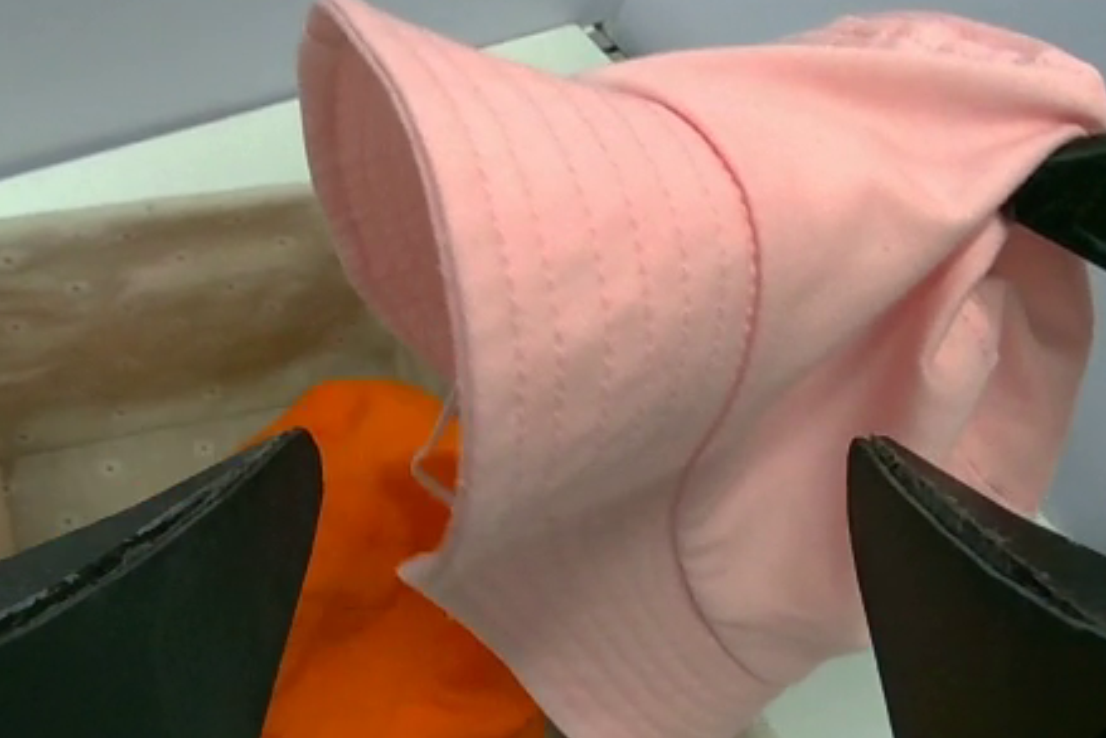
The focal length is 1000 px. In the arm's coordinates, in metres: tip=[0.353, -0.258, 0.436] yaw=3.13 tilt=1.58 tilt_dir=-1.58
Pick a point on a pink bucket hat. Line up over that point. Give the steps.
Pink bucket hat: at (684, 273)
Spot straight below the gripper: (586, 450)
Gap right in the picture ≈ -0.002 m
Gap up in the picture ≈ 0.003 m
Picture right, in the arm's axes = (cos(yaw), sin(yaw)) = (cos(3.13), sin(3.13)) = (-1.000, 0.012)
Picture up, in the arm's axes = (-sin(yaw), cos(yaw)) = (-0.012, -1.000)
Move = gap right · picture right + gap up · picture up = -0.002 · (-1.000, 0.012) + 0.003 · (-0.012, -1.000) = (0.002, -0.003) m
Goal = tip + move = (0.353, -0.258) + (0.002, -0.003) = (0.355, -0.261) m
Distance to move = √(0.002² + (-0.003)²) = 0.004 m
Already lined up (within 0.02 m)? 0.004 < 0.02, so yes
